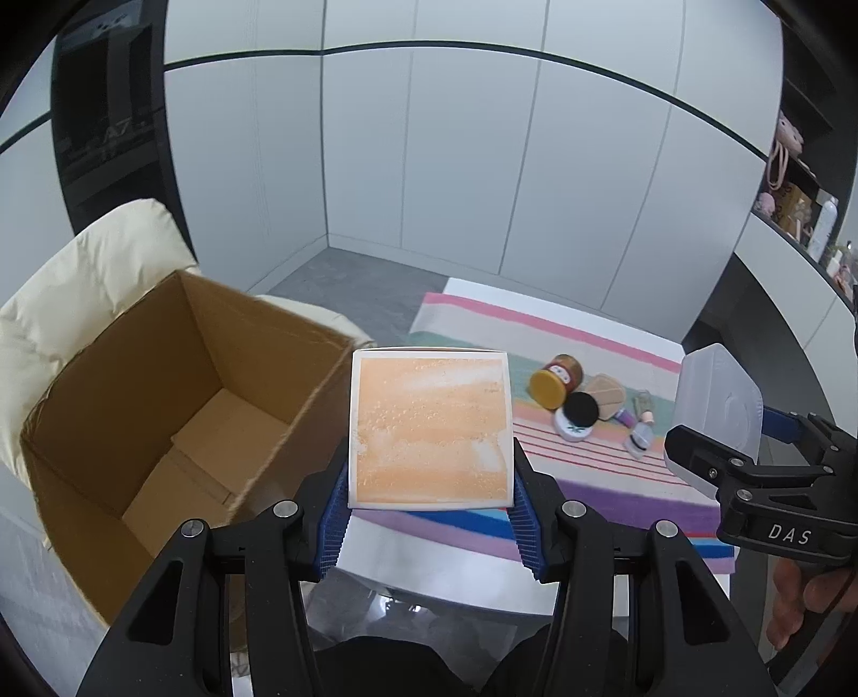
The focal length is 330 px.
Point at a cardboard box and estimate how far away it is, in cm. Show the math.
Position in the image: (430, 422)
Edges: (349, 429), (511, 429)
Size in pixels = 511 - 349 = 162 px
Physical size ≈ 5.0 cm
Depth = focal length × physical size / size in pixels = 330 × 5.0 / 162 = 10.2 cm
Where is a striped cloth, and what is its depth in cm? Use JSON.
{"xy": [594, 470], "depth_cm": 37.4}
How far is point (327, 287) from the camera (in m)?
1.37
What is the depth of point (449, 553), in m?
0.30
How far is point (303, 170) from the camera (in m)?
1.20
